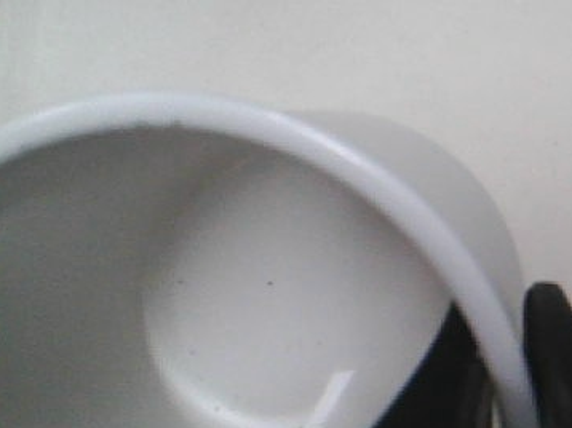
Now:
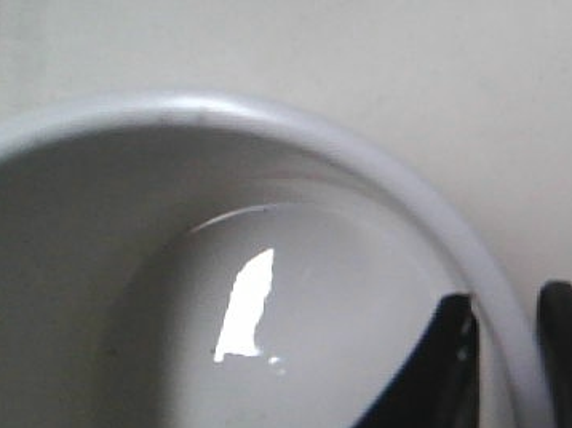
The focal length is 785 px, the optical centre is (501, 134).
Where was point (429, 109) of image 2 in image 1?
[360, 58]
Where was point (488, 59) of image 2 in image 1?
[408, 22]
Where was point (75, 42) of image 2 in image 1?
out of view
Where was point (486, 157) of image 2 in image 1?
[405, 98]
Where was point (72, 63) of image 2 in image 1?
[65, 5]
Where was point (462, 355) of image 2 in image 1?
on the gripper
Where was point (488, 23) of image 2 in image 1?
out of view
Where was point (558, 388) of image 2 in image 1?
on the gripper
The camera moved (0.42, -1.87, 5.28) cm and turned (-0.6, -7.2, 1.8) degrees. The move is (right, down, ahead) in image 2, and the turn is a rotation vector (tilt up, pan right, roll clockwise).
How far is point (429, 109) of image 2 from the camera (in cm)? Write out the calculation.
Match in image 1: (360, 58)
Lens distortion: small
With the camera's turn undone = (360, 58) rotated by (0.6, 7.2, -1.8) degrees = (458, 54)
Shift in y = 54 - 109 = -55 px
Pixels from centre = 54 - 134 = -80 px
Depth = (focal length * move down - pixels from centre * move ahead) / shift = (785 * (-1.87) - (-80) * 5.28) / (-55) = (-1467.95 - (-422.4)) / (-55) = -1045.55 / (-55) = 19.0 cm
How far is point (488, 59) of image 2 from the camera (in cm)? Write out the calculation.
Match in image 1: (408, 22)
Lens distortion: small
With the camera's turn undone = (408, 22) rotated by (0.6, 7.2, -1.8) degrees = (503, 16)
Shift in y = 16 - 59 = -43 px
Pixels from centre = 16 - 134 = -118 px
Depth = (focal length * move down - pixels from centre * move ahead) / shift = (785 * (-1.87) - (-118) * 5.28) / (-43) = (-1467.95 - (-623.04)) / (-43) = -844.91 / (-43) = 19.6 cm
